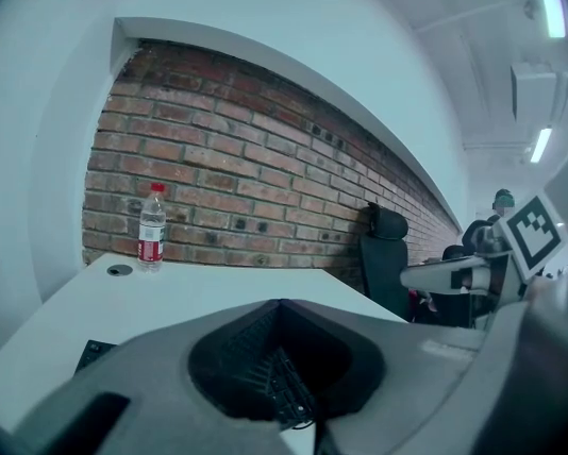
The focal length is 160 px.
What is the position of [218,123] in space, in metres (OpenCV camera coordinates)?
(-0.199, -0.321, 0.420)

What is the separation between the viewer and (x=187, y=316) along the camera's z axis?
0.25 metres

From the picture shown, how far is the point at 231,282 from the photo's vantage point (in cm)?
42.3

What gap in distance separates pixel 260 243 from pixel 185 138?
414mm

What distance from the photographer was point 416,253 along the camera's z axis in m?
1.29

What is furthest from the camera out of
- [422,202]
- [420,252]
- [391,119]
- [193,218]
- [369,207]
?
[420,252]

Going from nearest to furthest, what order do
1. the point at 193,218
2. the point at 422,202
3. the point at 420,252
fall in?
1. the point at 193,218
2. the point at 422,202
3. the point at 420,252

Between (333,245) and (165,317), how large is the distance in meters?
0.67

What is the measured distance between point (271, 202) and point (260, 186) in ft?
0.23

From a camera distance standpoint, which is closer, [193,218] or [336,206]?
[193,218]

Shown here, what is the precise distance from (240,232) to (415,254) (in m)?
1.60

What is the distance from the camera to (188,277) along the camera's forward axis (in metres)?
0.38

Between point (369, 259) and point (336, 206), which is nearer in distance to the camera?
point (369, 259)

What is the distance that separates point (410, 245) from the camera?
1169 mm

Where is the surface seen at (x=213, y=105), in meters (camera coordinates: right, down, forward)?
(-0.215, -0.379, 0.399)

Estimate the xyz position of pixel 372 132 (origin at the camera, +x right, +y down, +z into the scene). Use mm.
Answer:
(424, -447, 644)

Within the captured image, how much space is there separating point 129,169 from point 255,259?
1.626 ft

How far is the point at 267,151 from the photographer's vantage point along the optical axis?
0.51m

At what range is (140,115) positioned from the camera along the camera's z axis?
307 millimetres

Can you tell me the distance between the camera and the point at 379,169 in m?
0.80

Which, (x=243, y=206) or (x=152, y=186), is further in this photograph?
(x=243, y=206)

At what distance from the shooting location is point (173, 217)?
0.41m

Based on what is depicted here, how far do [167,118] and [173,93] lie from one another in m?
0.09
